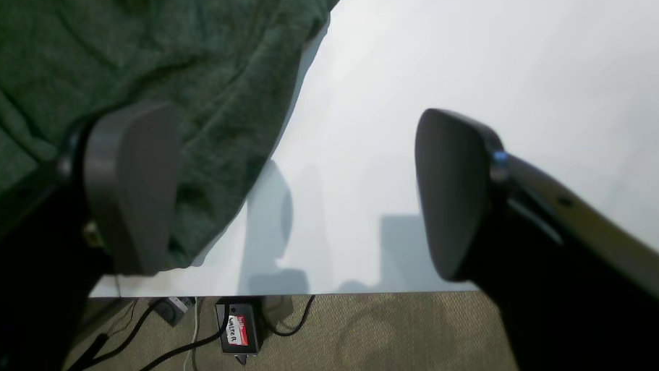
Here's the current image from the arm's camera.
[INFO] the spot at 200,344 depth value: 40 inches.
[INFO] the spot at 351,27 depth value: 7 inches.
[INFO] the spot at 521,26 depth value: 7 inches.
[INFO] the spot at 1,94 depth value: 8 inches.
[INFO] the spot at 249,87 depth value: 7 inches.
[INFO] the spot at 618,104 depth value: 7 inches.
